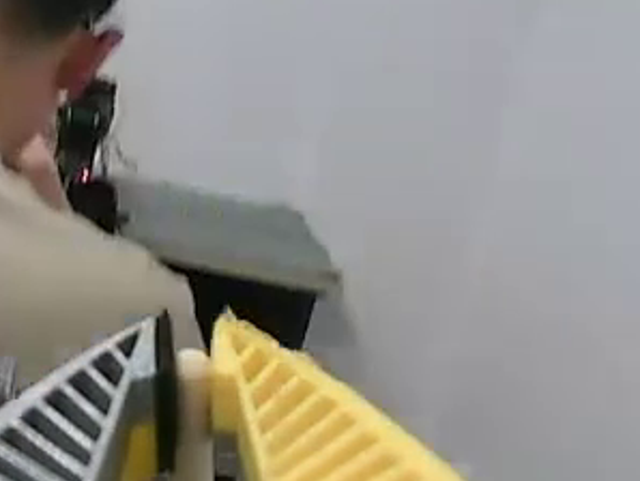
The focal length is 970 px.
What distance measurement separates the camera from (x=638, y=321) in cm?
133.0

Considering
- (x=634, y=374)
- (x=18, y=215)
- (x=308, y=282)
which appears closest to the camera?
(x=18, y=215)

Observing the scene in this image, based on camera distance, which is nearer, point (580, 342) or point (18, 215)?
point (18, 215)

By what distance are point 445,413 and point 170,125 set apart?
0.848 m

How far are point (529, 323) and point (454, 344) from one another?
0.790 ft

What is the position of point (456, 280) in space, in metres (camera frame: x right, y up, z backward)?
(0.246, -0.071, -1.809)

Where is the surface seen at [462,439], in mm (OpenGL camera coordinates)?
(242, -338, -1739)

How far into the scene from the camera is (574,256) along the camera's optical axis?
1488 millimetres

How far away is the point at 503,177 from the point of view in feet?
5.632

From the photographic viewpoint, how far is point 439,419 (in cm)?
181.9

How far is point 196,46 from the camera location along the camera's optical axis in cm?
210.1

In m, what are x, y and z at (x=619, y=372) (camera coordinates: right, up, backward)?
(0.393, -0.172, -1.350)

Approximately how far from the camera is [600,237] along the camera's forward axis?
56.47 inches

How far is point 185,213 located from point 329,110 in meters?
0.523

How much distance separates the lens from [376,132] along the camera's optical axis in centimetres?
207.9

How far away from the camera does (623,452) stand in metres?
1.324

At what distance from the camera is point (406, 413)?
1894 millimetres

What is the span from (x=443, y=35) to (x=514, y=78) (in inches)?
10.21

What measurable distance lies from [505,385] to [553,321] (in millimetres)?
161

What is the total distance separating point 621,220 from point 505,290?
1.011 ft

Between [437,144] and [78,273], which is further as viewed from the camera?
[437,144]

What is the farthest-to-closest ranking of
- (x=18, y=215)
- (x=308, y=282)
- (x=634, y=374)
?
1. (x=308, y=282)
2. (x=634, y=374)
3. (x=18, y=215)
